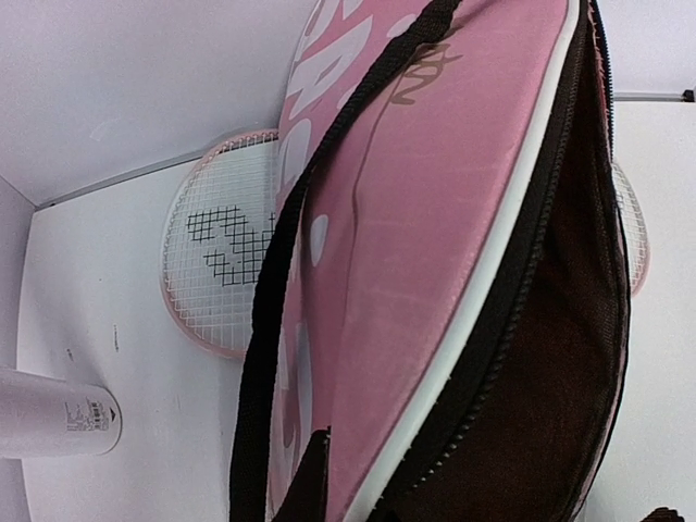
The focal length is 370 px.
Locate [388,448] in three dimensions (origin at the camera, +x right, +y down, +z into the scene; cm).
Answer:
(0.9, 3.6, 6.2)

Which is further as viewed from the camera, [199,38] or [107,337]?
[107,337]

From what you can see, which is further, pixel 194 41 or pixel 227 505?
pixel 194 41

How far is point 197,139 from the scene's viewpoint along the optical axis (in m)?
0.391

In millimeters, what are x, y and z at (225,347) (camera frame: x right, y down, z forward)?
(-95, 79, 300)

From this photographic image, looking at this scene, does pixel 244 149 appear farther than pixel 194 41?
Yes

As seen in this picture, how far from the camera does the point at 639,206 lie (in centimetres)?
33.9

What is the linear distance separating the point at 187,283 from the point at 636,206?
503mm

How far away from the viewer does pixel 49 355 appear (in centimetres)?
30.0

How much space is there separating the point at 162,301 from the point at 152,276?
0.097 feet

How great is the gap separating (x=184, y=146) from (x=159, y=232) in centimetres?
11.2

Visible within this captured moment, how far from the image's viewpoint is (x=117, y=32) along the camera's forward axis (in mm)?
244

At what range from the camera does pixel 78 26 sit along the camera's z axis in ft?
0.732

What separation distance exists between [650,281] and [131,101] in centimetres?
58.2

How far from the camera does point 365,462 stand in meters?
0.063

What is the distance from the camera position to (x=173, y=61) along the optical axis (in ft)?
0.959

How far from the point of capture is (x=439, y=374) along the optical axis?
63mm
